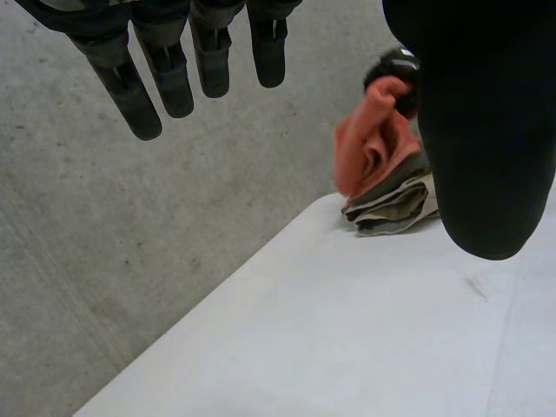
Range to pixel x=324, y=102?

Looks like 109.0 cm.

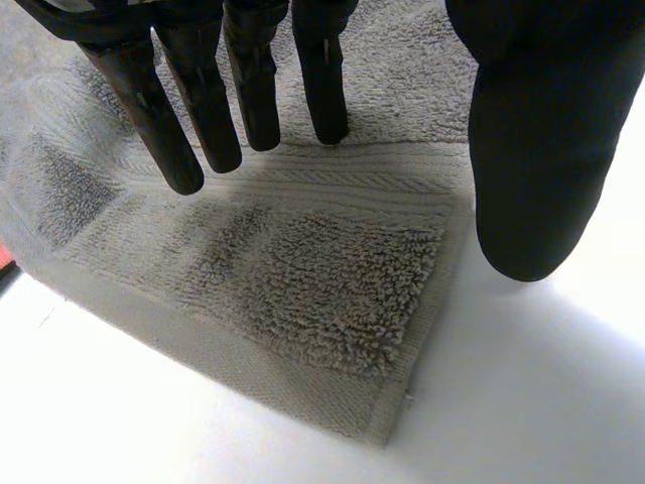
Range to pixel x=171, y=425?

Looks like 16.4 cm.

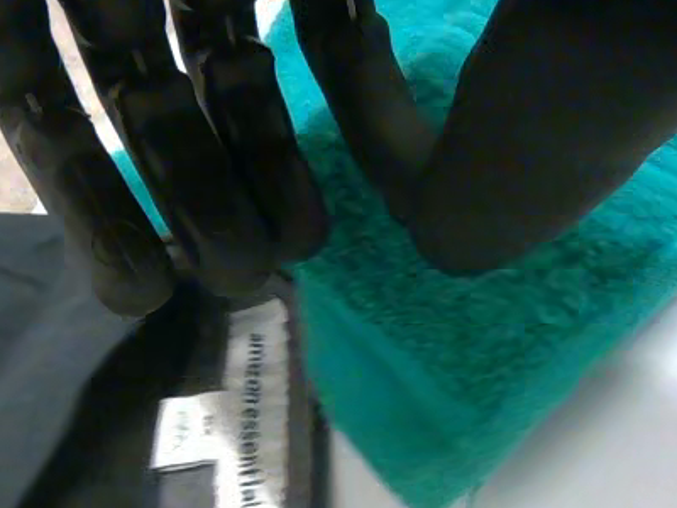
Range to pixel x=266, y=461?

Looks like 15.1 cm.

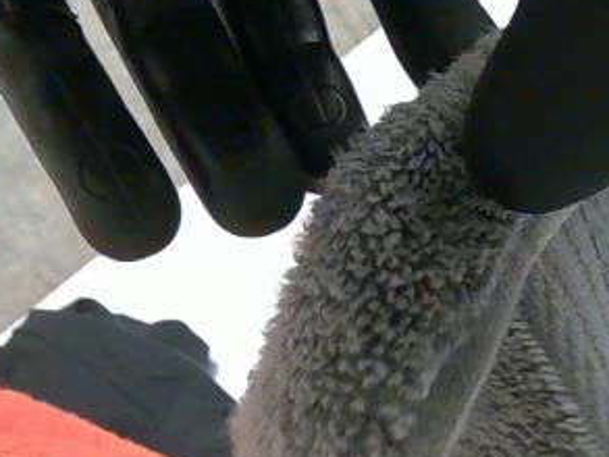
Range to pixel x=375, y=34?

Looks like 70.2 cm.

